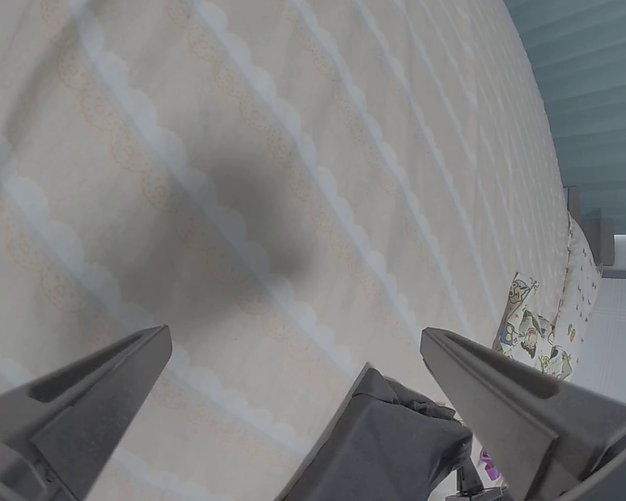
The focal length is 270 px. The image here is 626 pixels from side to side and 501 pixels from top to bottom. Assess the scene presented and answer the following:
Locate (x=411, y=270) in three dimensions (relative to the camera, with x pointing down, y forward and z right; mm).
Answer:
(21, 268, 97)

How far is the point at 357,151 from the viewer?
21.2cm

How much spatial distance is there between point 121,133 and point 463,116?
15.40 inches

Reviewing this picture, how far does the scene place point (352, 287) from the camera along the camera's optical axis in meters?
0.223

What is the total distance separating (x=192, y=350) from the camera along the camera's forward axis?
154 mm

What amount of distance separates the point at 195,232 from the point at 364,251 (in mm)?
135

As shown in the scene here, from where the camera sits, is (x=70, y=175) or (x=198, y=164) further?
(x=198, y=164)

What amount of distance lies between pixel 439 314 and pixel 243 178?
27.3 cm

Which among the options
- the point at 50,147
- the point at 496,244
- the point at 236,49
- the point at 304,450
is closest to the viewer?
the point at 50,147

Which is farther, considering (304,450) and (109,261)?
(304,450)

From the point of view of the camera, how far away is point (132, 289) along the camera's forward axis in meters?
0.131

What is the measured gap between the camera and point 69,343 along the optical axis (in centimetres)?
11.2

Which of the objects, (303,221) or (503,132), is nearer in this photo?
(303,221)

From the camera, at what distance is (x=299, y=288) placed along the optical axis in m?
0.194

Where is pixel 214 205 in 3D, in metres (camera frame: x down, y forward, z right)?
(-0.025, 0.152, -0.057)

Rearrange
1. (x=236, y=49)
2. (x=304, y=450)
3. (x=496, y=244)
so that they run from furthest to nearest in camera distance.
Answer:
(x=496, y=244) → (x=304, y=450) → (x=236, y=49)

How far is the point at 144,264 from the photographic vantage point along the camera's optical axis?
0.437ft

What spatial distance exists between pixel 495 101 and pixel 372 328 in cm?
47.0

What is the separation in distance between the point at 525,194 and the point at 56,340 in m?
0.762

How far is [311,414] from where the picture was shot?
0.214 m

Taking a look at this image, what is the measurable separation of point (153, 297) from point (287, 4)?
0.228 m

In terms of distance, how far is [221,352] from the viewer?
0.164m

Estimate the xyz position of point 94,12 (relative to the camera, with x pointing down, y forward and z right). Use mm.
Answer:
(-130, 89, -125)
